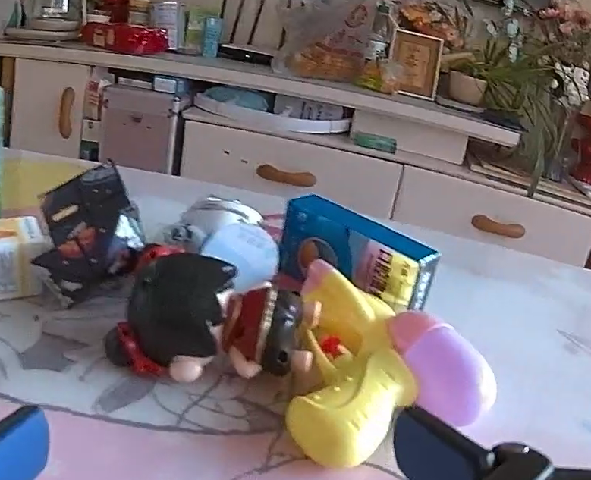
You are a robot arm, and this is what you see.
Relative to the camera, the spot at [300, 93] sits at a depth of 1.3 m.
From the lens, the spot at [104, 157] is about 1.4 m away.
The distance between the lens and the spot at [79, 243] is 0.3 m.
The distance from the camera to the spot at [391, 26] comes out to 1.4 m.
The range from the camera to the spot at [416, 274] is 0.3 m.
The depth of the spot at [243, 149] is 1.4 m.
